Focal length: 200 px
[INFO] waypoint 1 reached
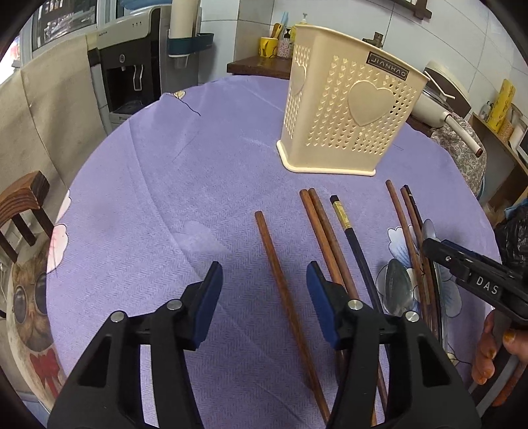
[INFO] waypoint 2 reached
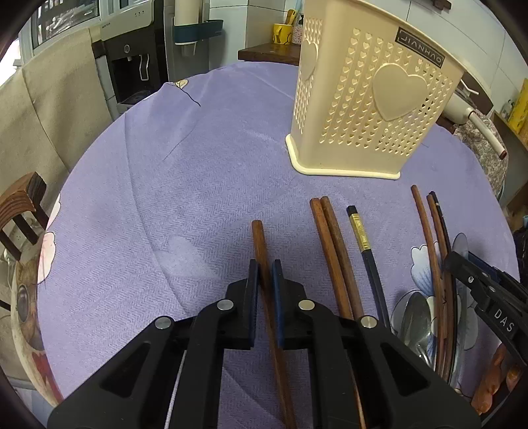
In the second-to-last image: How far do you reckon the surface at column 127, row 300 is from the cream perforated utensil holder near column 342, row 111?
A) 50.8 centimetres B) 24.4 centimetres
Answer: B)
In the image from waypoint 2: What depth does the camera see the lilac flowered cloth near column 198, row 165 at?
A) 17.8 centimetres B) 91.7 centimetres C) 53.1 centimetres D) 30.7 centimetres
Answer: A)
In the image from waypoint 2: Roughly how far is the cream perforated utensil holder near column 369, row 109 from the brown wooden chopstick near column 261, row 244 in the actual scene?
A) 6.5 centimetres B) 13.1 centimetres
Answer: B)
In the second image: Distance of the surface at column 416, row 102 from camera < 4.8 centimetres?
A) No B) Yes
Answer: A)
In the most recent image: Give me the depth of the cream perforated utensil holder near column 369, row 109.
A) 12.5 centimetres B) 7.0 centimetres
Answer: A)
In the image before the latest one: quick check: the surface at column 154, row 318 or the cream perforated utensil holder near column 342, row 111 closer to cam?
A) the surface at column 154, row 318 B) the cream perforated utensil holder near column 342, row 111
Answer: A)
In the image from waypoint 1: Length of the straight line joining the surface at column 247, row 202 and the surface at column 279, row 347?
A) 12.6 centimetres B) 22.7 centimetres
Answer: A)
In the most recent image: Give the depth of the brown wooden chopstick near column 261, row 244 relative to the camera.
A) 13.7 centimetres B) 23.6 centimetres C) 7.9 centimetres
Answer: A)
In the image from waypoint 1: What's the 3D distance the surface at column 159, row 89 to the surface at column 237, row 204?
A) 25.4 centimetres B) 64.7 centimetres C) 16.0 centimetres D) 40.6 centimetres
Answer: B)
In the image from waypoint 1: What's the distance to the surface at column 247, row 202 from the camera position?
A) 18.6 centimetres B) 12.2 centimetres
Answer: A)
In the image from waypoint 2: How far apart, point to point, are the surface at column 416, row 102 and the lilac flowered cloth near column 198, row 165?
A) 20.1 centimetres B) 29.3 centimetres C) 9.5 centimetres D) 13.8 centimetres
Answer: A)
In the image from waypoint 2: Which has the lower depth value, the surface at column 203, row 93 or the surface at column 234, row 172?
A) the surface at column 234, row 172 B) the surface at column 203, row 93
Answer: A)
